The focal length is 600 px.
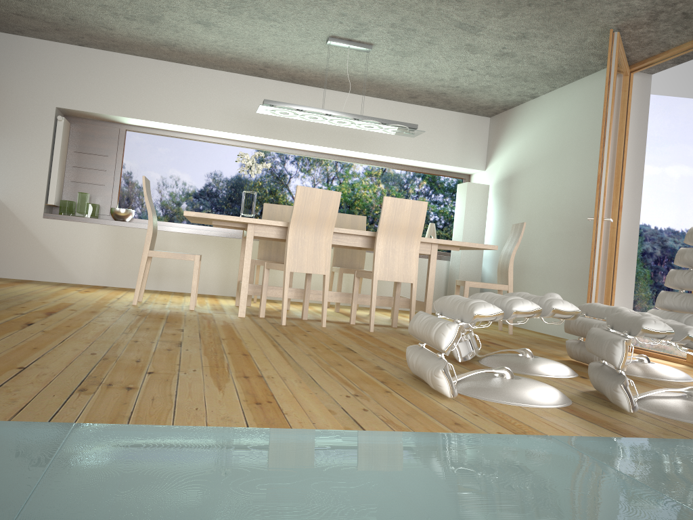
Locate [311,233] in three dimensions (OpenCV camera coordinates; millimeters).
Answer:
(-260, -65, 4469)

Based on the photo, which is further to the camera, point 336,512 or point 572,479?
point 572,479

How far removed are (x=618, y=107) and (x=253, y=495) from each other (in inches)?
182

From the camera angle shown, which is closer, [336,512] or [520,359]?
[336,512]

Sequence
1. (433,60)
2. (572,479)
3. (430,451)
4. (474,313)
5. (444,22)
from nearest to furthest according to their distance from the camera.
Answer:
(572,479), (430,451), (474,313), (444,22), (433,60)

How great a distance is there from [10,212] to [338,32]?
147 inches

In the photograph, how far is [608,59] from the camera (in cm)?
449

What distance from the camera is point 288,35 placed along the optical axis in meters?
5.33

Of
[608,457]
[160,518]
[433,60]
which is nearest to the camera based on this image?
[160,518]

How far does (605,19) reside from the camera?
14.4 ft

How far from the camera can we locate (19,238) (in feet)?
19.8

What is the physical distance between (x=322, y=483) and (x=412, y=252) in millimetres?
3351

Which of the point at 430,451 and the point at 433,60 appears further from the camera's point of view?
the point at 433,60

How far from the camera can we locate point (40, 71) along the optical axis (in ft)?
20.1

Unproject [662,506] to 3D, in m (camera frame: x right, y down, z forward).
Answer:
(0.74, 0.62, 1.41)

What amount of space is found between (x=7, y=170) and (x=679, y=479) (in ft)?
20.7

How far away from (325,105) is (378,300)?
8.74ft

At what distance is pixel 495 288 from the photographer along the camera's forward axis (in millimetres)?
5368

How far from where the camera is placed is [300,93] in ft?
22.3

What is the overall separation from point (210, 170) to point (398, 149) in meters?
2.21

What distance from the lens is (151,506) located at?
1131mm

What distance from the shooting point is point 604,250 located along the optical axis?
4.71m

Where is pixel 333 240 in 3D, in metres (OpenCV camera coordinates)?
(-0.10, -0.02, 4.75)
